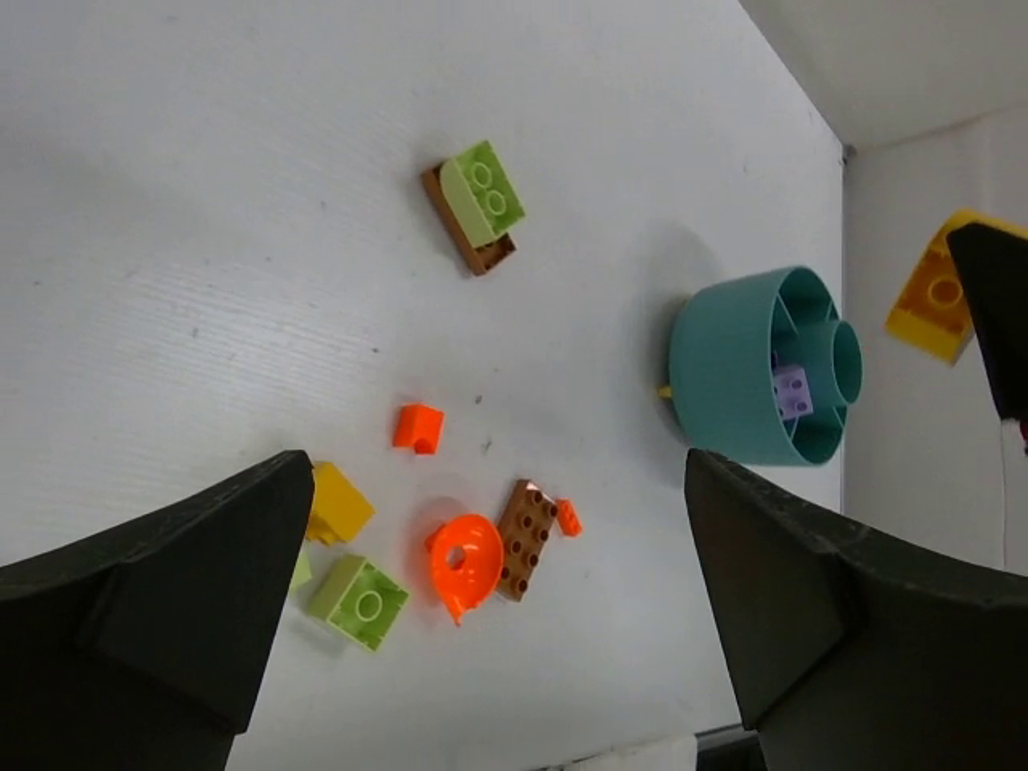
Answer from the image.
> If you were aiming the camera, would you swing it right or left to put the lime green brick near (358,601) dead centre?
left
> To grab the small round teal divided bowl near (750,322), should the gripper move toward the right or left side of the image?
right
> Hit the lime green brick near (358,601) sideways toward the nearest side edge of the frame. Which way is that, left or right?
left
